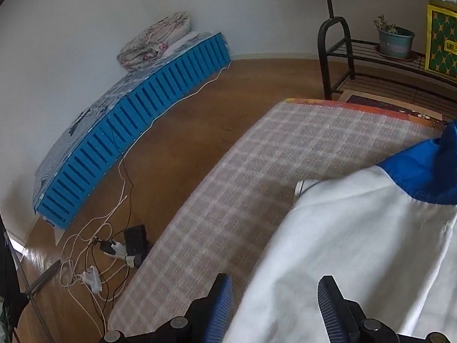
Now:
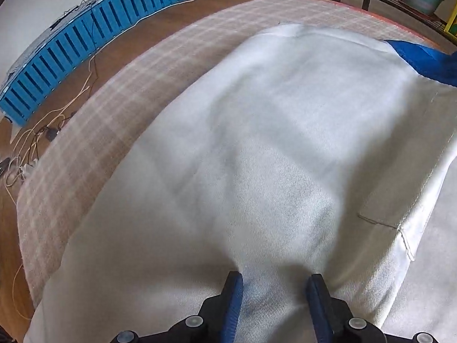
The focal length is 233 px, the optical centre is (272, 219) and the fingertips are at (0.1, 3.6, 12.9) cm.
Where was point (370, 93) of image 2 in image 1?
[374, 249]
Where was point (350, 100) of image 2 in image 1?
[360, 261]
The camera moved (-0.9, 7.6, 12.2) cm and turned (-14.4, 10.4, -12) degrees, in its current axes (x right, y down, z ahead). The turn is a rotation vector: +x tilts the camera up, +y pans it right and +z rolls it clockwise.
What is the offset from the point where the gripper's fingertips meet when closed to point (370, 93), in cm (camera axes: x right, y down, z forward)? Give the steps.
Same point in image 1: (374, 249)
Lens distortion: too large to triangulate
Estimated depth ≈ 15.7 cm
Right of the camera ≈ 8.0 cm
Down from the camera ≈ -10.3 cm
Offset = (right, down, depth) − fingertips = (8.0, -10.3, 15.7) − (0.1, 3.6, 12.9) = (7.9, -13.9, 2.8) cm
Would the fingertips close on that exact spot? no
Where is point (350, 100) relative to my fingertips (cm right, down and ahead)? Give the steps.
Same point in image 1: (360, 261)
Lens distortion: too large to triangulate
Estimated depth ≈ 15.4 cm
Right of the camera ≈ 6.0 cm
Down from the camera ≈ -9.1 cm
Offset = (right, down, depth) − fingertips = (6.0, -9.1, 15.4) − (0.1, 3.6, 12.9) = (5.9, -12.7, 2.5) cm
Would the fingertips close on that exact spot? no
